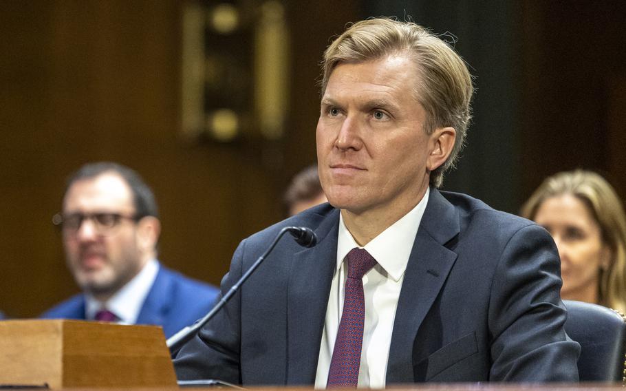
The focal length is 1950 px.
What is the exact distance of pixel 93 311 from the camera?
970cm

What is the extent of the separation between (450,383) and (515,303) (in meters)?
0.23

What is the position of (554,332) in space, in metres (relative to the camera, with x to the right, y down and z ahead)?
(0.52, 0.29, 4.16)

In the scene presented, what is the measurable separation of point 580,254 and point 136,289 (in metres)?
2.64

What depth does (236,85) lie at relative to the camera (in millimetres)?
13008

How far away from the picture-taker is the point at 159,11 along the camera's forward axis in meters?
12.7

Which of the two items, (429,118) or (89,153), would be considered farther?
(89,153)

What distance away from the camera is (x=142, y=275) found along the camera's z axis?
9.73 metres

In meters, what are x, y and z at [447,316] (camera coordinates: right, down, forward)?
(0.30, 0.27, 4.41)

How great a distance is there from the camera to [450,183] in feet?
32.3

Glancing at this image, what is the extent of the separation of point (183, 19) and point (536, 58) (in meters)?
2.94

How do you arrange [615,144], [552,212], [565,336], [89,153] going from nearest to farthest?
[565,336]
[552,212]
[615,144]
[89,153]

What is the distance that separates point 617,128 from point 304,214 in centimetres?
550

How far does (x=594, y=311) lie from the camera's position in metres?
4.75

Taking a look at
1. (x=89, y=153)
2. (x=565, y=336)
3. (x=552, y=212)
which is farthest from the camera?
(x=89, y=153)

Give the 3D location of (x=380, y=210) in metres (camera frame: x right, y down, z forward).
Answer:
(0.16, 0.04, 4.77)

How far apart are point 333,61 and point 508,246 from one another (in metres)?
0.73

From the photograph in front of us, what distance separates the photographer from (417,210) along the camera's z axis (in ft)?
15.9

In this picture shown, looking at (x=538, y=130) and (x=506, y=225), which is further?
(x=538, y=130)

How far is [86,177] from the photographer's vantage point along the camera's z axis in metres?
9.63

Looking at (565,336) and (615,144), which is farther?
(615,144)

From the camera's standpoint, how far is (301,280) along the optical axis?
189 inches

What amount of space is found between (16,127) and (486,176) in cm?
370
